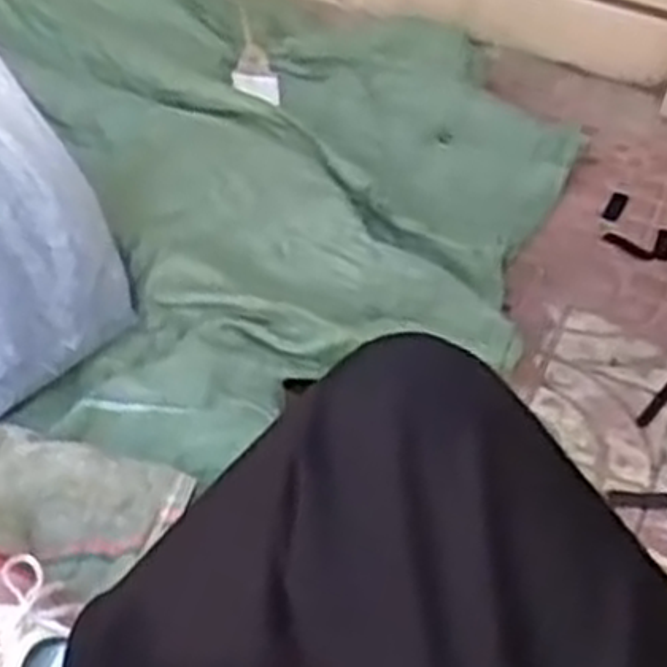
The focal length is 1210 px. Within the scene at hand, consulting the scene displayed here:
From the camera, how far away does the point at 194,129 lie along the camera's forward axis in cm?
128.2

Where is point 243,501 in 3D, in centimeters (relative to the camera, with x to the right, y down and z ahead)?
(-4.4, 8.1, 58.4)

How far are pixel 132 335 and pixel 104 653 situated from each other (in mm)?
528

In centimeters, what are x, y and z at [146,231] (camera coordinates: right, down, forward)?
(-18.9, -10.4, 121.3)

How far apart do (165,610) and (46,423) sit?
460mm

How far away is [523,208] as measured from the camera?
55.22 inches

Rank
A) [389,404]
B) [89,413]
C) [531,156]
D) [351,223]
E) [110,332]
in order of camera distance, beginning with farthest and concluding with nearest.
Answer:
[531,156] > [351,223] > [110,332] > [89,413] > [389,404]

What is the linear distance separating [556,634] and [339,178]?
86.3 centimetres

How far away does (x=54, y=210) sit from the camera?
3.434 ft

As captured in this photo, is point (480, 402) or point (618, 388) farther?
point (618, 388)

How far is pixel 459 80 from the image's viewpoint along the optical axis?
144.8cm

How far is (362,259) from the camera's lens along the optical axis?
1.234 metres

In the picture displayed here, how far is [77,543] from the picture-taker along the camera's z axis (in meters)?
0.940

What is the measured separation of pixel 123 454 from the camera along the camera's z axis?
997 mm

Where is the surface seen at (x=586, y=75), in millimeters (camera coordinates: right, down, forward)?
(334, -344, 1682)

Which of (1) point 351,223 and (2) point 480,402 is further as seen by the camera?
(1) point 351,223

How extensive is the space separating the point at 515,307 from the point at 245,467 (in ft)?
2.331

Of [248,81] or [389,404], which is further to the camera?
[248,81]

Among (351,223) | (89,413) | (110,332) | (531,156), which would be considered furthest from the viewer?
(531,156)

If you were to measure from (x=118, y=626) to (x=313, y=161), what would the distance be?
0.731m

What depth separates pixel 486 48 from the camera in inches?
64.62

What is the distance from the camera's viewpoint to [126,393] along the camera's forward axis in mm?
1054

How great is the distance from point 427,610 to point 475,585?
0.84 inches
